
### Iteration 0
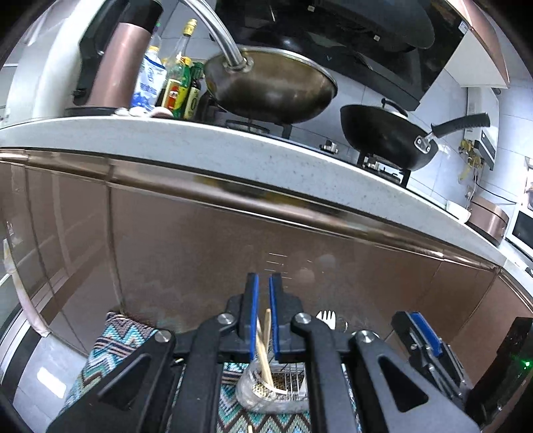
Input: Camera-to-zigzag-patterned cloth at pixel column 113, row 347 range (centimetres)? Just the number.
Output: 22.5
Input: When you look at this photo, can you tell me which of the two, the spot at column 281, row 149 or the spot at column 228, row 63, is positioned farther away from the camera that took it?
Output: spot at column 228, row 63
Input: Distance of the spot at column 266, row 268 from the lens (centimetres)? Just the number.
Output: 25.3

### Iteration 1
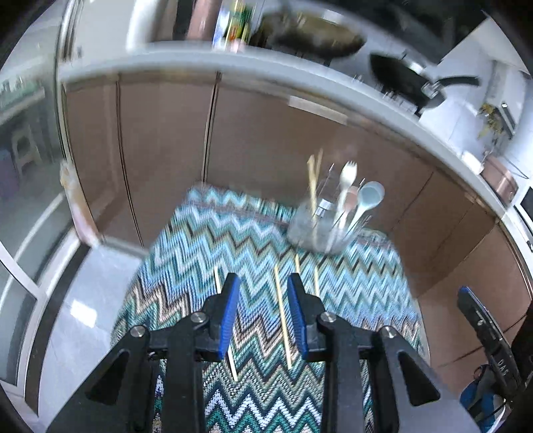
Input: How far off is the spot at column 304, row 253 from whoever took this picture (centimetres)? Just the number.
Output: 43.3
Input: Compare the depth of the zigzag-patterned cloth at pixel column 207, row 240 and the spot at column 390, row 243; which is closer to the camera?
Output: zigzag-patterned cloth at pixel column 207, row 240
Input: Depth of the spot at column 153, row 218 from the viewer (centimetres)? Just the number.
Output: 60.9
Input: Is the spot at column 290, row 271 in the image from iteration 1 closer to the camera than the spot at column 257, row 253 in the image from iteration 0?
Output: no
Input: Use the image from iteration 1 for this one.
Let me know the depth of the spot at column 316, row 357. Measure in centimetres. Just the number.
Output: 6.5
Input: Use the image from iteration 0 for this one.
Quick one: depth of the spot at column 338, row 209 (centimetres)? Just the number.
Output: 22.3
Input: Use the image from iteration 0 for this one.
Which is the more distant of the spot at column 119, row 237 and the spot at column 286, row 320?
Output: spot at column 119, row 237
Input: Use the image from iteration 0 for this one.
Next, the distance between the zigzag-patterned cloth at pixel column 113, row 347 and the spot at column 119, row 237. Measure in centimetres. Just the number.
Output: 19.4
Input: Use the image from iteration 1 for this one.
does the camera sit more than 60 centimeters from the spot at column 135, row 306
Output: no
